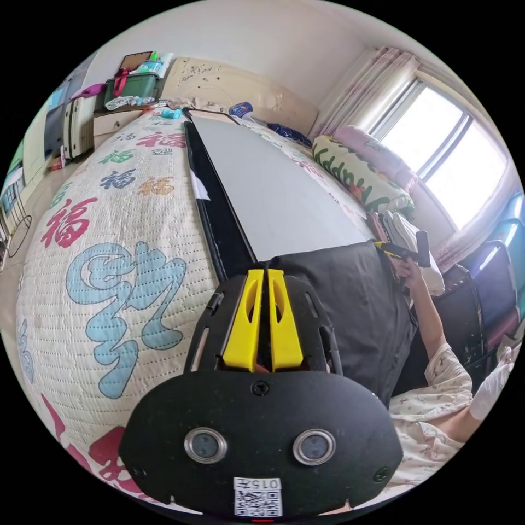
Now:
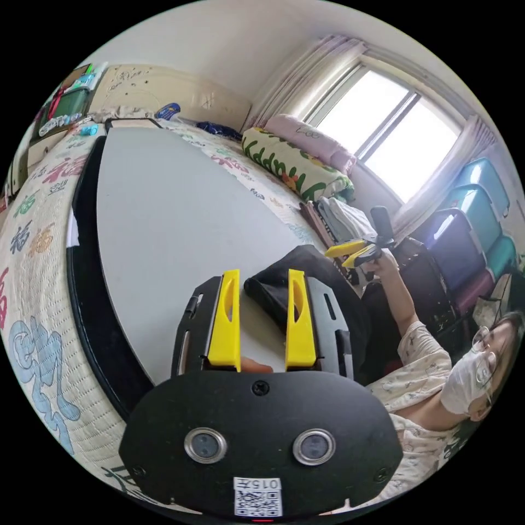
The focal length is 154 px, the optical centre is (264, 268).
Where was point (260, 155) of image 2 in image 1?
[330, 163]
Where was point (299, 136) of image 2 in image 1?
[367, 149]
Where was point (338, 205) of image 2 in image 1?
[401, 220]
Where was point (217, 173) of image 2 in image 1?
[302, 174]
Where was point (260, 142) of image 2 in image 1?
[330, 150]
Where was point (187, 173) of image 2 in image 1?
[280, 169]
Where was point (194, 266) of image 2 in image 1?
[305, 240]
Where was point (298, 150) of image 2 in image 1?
[366, 163]
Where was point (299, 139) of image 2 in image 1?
[367, 152]
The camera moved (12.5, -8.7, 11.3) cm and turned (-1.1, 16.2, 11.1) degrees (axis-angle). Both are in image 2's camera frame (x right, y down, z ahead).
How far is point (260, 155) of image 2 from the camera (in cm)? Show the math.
In image 1: (330, 163)
Lens distortion: too large to triangulate
Estimated depth ≈ 140.8 cm
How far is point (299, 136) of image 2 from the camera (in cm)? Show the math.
In image 1: (367, 149)
Lens distortion: too large to triangulate
Estimated depth ≈ 127.1 cm
